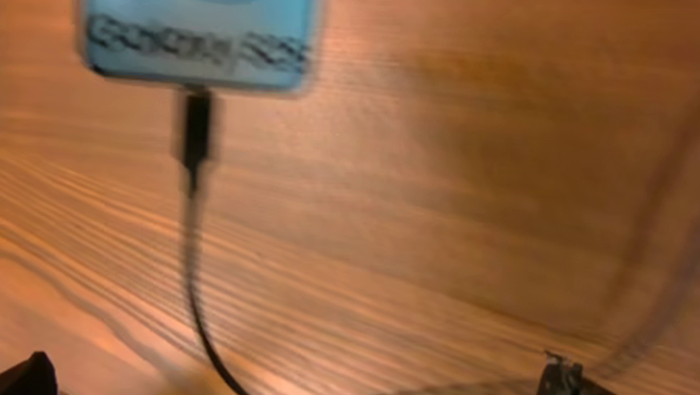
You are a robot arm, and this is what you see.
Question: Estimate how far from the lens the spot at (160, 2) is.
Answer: 13.6 cm.

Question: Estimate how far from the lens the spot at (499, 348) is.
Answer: 28.6 cm.

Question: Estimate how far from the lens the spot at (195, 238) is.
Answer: 37.4 cm.

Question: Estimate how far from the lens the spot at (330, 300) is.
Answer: 32.8 cm.

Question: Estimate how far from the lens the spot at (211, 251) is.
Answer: 36.8 cm.

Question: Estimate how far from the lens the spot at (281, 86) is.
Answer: 15.8 cm.

